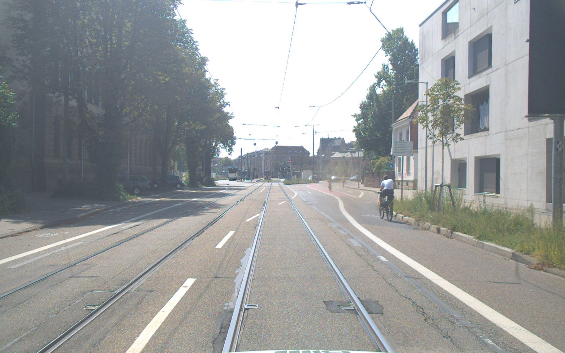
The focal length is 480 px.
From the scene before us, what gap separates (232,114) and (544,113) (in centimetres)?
5385

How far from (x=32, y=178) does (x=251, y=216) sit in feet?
71.1

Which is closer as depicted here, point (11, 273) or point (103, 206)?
point (11, 273)

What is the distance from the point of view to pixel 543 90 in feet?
33.0

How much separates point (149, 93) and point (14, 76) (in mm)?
6993

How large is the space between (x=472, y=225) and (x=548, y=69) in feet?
14.4

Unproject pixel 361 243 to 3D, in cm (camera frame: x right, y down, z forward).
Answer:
(167, 150, 1074)

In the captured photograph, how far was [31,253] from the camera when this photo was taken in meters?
9.67

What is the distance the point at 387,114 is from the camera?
73.8m

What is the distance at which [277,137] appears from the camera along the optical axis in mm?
63258

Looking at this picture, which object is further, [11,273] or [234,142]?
[234,142]

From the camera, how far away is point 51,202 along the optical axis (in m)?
24.7

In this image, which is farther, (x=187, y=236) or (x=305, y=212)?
(x=305, y=212)

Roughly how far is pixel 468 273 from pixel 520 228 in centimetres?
472

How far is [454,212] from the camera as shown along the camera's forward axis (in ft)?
46.9

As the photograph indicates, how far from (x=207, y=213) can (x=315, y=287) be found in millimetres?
12706

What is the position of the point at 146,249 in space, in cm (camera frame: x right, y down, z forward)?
(-286, 148, 971)

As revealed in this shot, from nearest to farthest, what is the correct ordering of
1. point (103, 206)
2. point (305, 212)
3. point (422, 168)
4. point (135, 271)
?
1. point (135, 271)
2. point (305, 212)
3. point (103, 206)
4. point (422, 168)

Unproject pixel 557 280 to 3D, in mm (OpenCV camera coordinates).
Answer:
(4414, 1663, 7749)

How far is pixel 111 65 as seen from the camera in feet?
80.6

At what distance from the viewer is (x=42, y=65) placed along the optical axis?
93.6 feet

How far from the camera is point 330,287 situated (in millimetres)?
6626

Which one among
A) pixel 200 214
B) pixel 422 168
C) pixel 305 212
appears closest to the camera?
pixel 200 214
